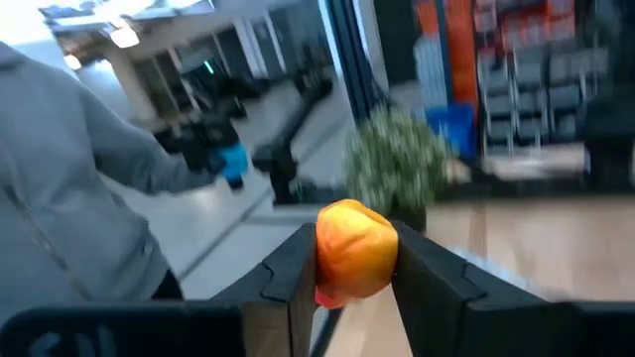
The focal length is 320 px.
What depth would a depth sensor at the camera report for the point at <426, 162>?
444 millimeters or so.
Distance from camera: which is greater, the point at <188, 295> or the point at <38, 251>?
the point at <188, 295>
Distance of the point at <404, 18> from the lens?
Approximately 3769 millimeters.
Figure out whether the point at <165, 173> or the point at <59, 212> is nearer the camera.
The point at <59, 212> is nearer the lens.
